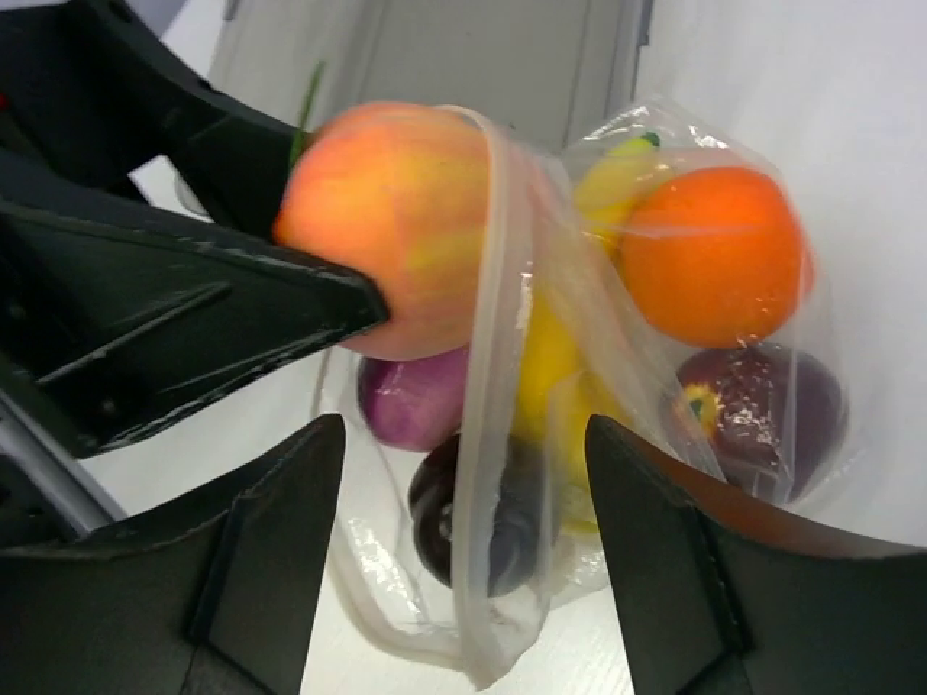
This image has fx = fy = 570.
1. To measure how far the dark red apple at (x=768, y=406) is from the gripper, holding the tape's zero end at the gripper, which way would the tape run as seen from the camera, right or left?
right
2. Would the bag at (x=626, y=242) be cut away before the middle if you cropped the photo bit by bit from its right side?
yes
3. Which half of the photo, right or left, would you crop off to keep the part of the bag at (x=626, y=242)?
left
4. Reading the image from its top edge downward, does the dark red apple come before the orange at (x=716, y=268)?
no
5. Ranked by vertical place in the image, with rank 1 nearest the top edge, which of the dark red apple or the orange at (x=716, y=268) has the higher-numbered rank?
the dark red apple
